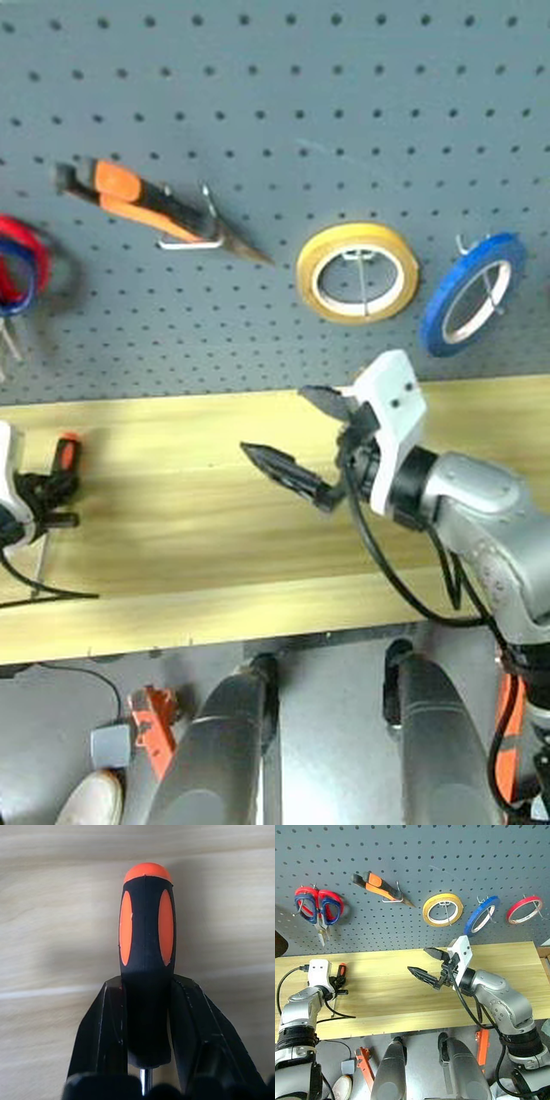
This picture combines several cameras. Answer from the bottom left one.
Query: Which is the more faraway one, the point at (100, 941) or the screwdriver at pixel (145, 939)?
Result: the point at (100, 941)
Query: How far away from the viewer does the point at (221, 939) sit?
Result: 11.5cm
Query: Compute the depth of the point at (13, 1036) in camera coordinates.
Result: 10.3cm
